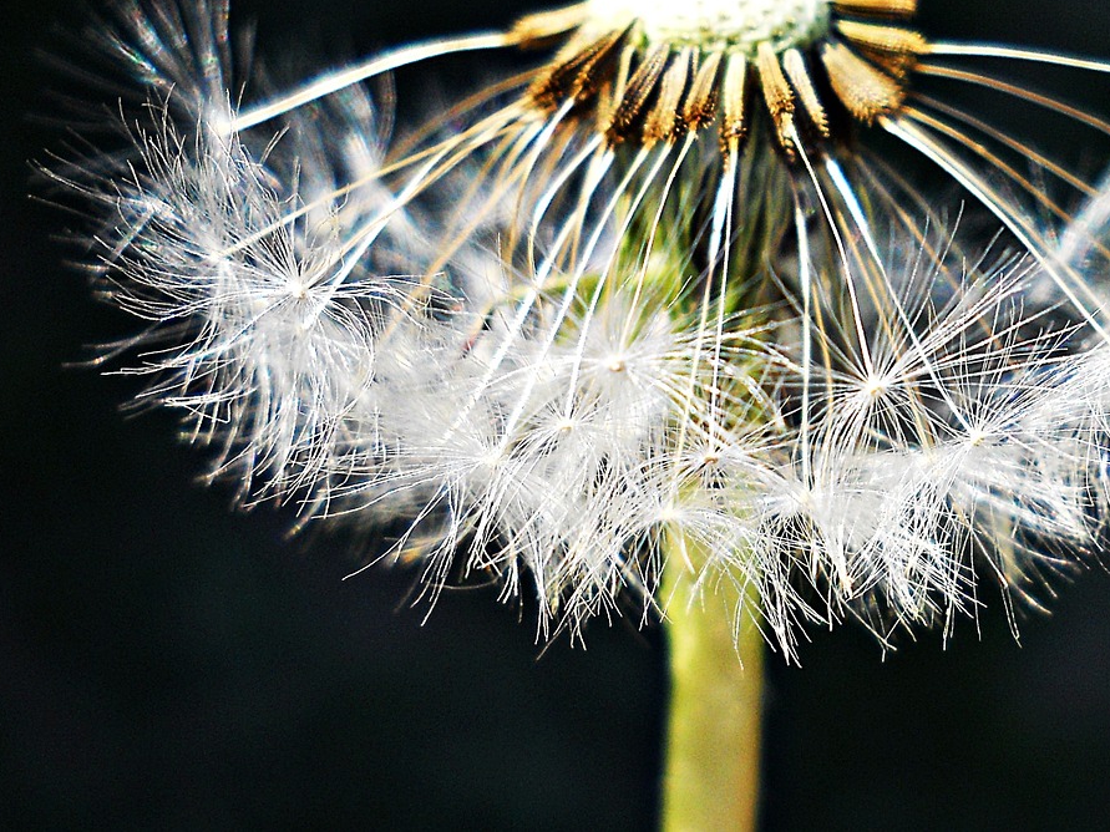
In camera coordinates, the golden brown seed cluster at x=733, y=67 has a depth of 56 millimeters.
